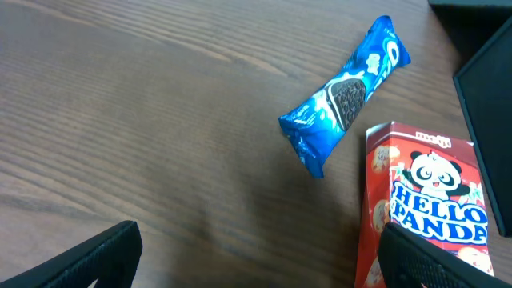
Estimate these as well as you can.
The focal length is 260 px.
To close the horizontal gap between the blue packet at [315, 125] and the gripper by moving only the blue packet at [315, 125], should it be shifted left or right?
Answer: left
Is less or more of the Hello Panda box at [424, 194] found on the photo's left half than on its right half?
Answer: less
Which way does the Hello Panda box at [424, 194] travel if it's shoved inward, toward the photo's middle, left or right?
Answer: left
